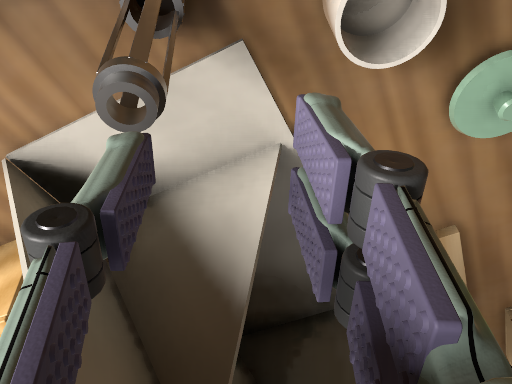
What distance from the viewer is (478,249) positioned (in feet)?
1.419

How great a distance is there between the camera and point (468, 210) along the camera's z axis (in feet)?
1.274

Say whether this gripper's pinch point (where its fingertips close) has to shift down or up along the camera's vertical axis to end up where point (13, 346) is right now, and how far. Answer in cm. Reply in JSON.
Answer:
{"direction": "down", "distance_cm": 2.7}

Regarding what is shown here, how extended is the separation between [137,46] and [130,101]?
0.080 ft

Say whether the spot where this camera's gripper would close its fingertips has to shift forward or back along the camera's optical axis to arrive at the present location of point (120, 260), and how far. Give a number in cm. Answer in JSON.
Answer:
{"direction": "back", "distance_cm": 2.5}

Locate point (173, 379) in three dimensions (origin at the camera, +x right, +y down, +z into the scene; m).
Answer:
(-0.044, 0.099, 0.226)

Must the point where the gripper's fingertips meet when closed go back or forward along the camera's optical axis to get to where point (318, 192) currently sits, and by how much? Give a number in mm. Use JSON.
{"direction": "back", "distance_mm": 19}

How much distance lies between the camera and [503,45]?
0.902 feet

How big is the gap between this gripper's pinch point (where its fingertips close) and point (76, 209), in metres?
0.046

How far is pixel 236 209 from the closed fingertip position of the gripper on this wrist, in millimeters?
159

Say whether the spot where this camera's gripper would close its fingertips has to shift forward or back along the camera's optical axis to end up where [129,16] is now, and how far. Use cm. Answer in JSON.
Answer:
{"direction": "forward", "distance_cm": 9.4}

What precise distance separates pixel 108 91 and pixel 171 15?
0.106 meters

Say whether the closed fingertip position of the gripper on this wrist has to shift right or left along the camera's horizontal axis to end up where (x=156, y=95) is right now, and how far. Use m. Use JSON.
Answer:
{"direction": "left", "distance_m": 0.027}

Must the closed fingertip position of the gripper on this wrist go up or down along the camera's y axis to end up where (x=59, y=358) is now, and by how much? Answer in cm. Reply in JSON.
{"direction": "down", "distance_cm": 3.1}

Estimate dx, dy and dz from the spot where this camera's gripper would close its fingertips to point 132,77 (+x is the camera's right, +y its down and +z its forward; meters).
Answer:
(-0.034, -0.038, 0.023)

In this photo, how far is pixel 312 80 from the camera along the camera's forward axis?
0.283 m

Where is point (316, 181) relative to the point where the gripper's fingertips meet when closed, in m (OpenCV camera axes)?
(0.026, 0.000, -0.016)

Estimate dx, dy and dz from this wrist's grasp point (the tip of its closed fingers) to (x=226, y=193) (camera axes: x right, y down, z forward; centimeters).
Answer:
(-1.1, 0.4, 17.4)

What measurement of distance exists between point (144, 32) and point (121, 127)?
4.2 cm

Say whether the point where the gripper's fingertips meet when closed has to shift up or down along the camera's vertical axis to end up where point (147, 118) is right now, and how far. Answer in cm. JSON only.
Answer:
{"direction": "up", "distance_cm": 2.5}
